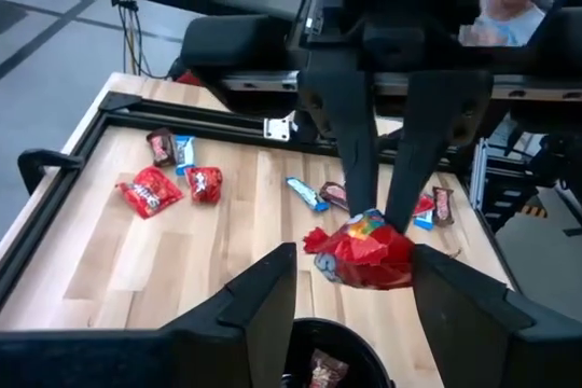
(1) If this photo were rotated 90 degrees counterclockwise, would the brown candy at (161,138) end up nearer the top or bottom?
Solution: Bottom.
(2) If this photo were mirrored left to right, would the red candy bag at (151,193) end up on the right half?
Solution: Yes.
